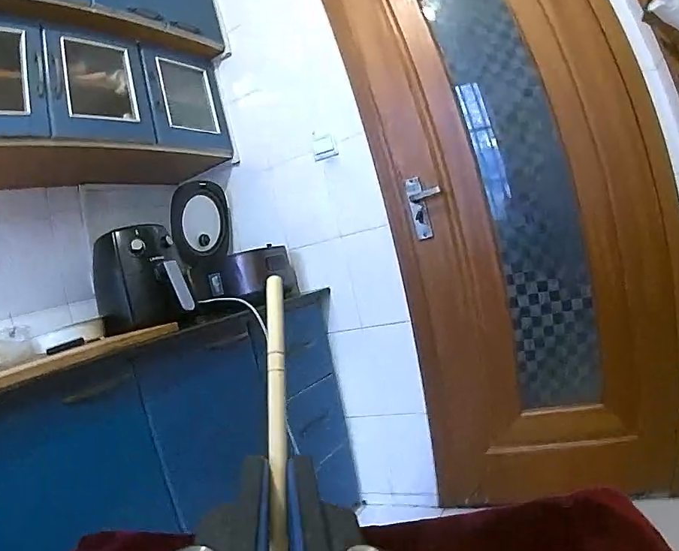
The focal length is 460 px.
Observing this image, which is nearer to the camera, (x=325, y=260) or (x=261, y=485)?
(x=261, y=485)

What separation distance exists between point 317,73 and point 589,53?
2.819ft

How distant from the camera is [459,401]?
1.323 metres

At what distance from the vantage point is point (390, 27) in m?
1.288

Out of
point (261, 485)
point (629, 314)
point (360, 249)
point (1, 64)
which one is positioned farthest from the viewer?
point (360, 249)

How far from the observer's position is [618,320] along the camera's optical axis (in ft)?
3.657

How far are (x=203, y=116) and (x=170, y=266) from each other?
2.129ft

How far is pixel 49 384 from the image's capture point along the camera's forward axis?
643 millimetres

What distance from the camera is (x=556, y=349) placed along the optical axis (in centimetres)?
120.2

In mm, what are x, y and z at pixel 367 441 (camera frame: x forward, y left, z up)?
(1497, -105, -560)

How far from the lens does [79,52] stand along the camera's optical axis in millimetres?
1049

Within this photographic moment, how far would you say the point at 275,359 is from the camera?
138 millimetres

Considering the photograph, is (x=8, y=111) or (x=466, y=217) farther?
(x=466, y=217)

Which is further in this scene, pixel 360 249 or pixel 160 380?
pixel 360 249

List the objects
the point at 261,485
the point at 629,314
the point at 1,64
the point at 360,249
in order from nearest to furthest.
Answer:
1. the point at 261,485
2. the point at 1,64
3. the point at 629,314
4. the point at 360,249

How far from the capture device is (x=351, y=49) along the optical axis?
4.433 ft

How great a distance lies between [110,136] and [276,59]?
0.673 metres

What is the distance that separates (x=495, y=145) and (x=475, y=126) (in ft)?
0.255

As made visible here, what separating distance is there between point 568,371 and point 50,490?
50.90 inches

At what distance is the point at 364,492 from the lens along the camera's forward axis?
59.99 inches

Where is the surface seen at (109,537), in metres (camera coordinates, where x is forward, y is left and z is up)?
(0.416, 0.260, -0.295)

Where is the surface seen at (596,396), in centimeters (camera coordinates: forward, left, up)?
(115.4, -75.7, -31.2)

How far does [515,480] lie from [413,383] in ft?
1.491
